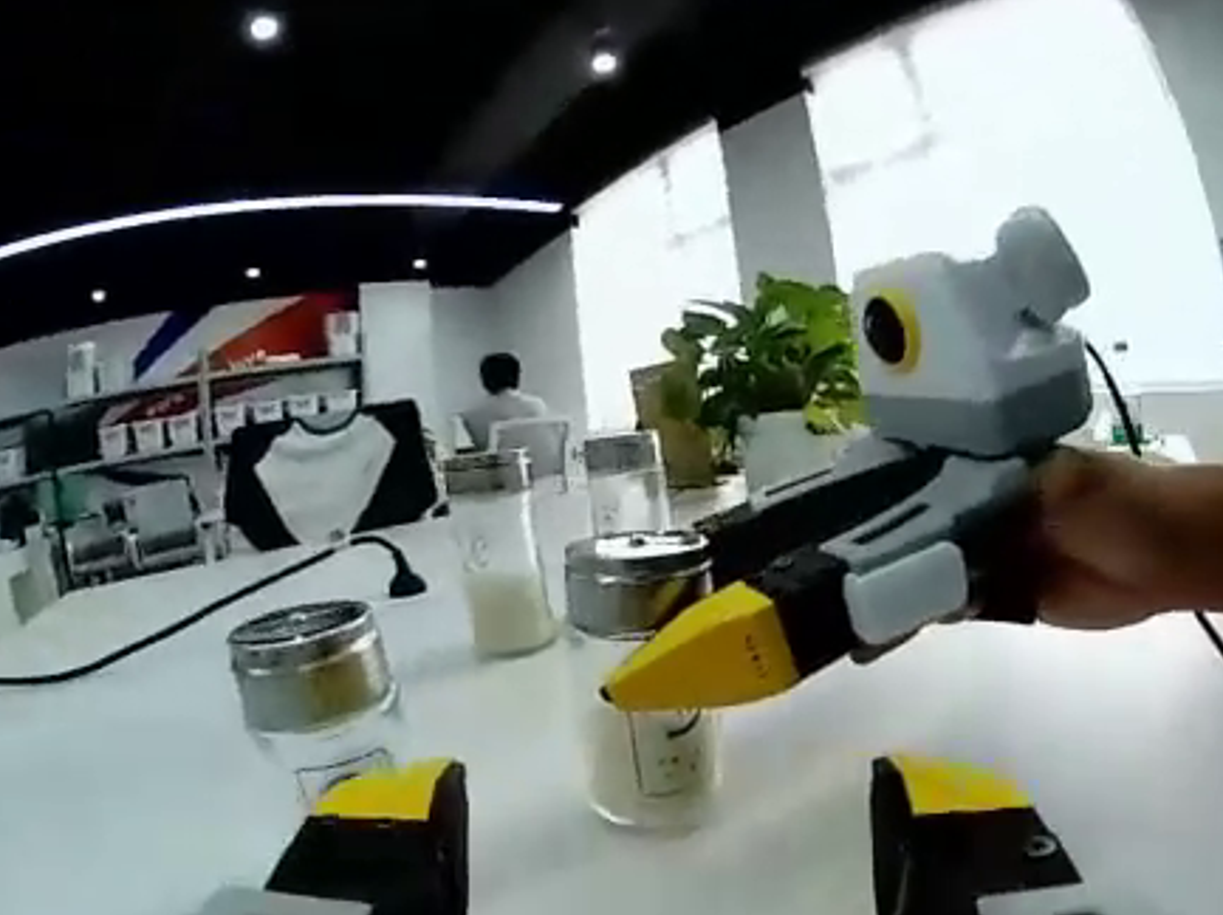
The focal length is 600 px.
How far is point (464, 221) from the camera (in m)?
4.561
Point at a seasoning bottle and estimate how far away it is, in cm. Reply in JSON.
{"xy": [490, 481], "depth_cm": 33.0}
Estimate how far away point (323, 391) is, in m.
4.297
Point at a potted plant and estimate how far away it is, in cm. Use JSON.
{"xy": [764, 368], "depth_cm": 95.4}
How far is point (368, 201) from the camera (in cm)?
305.8
